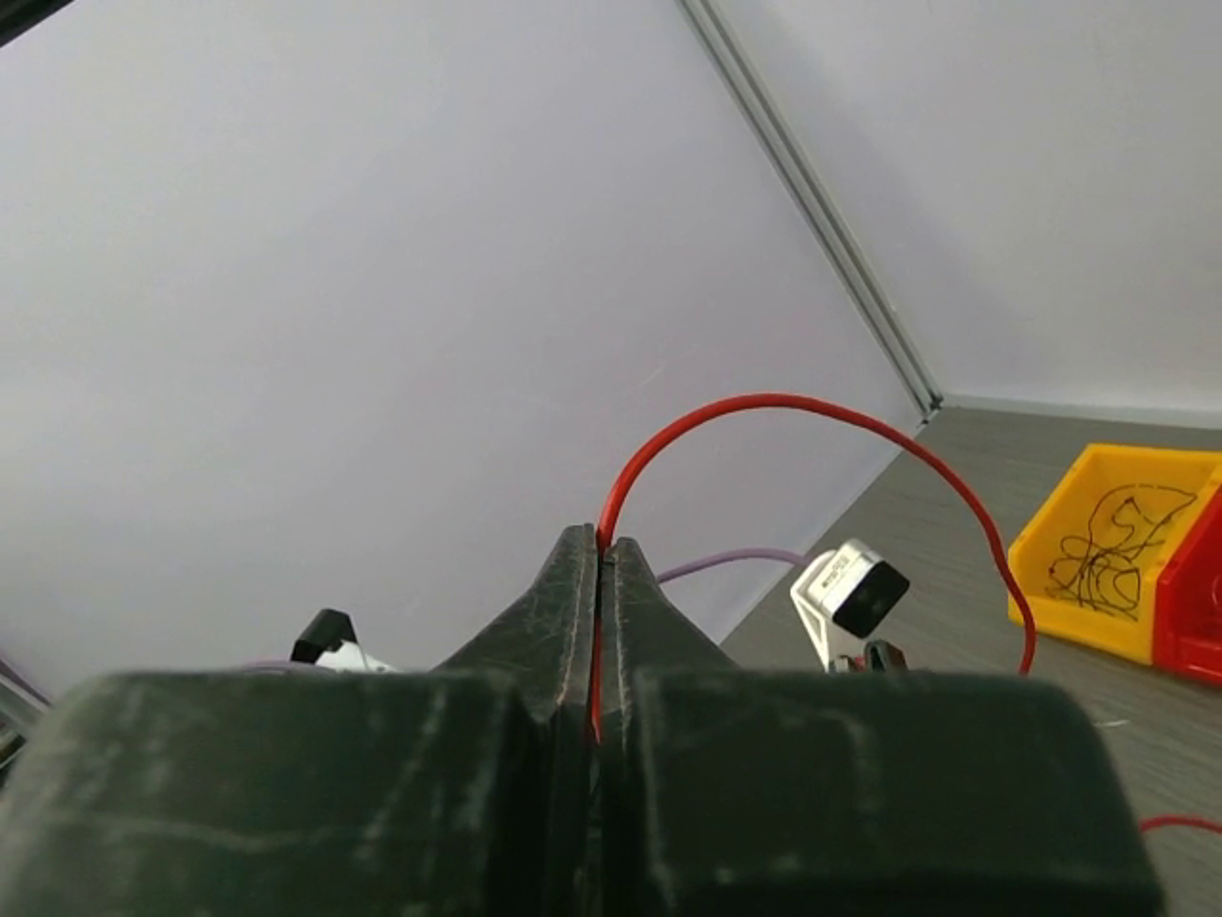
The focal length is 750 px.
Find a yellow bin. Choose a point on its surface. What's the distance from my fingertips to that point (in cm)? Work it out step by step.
Where the fingertips would meet: pixel (599, 548), depth ≈ 14.9 cm
Yellow bin: pixel (1089, 562), depth ≈ 66.5 cm
Forward = object depth − fingertip depth = 66.5 − 14.9 = 51.6 cm
Right of the fingertips ≈ 42.9 cm
Down from the fingertips ≈ 7.6 cm
Straight-line distance = √(forward² + right² + down²) = √(51.6² + 42.9² + 7.6²) = 67.5 cm
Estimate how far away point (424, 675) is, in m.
0.035
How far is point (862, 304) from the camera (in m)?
1.012
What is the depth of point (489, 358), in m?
0.833
